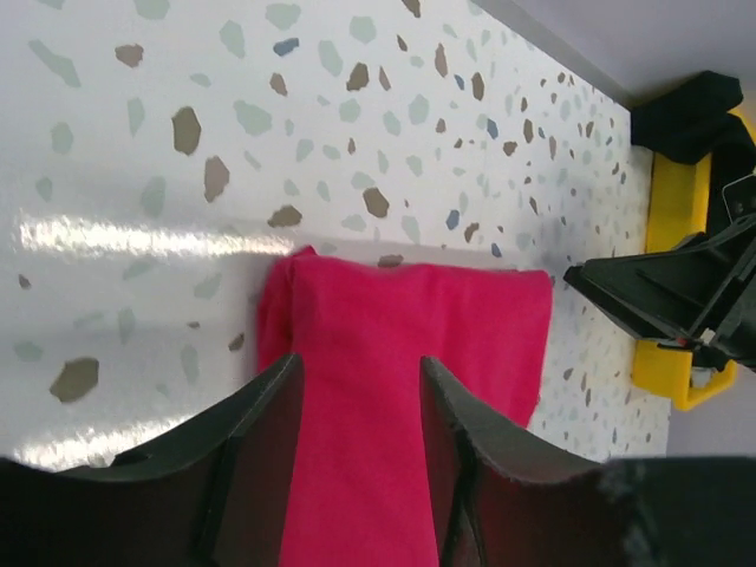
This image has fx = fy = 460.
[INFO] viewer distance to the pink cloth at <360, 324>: 22.8cm
